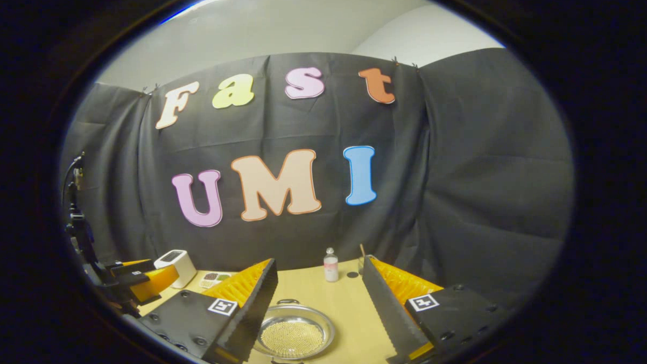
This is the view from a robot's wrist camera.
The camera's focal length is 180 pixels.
Q1. Which one is more in the foreground, point (238, 125) or point (365, 114)?
(A) point (365, 114)
(B) point (238, 125)
A1. B

Q2. Where along the depth axis is point (267, 86), counting from the camera?
(A) 134 mm
(B) 232 mm
(C) 697 mm
(D) 402 mm
A2. C

Q3. Estimate the camera's range to point (257, 197).
(A) 714 mm
(B) 158 mm
(C) 75 mm
(D) 336 mm
A3. A

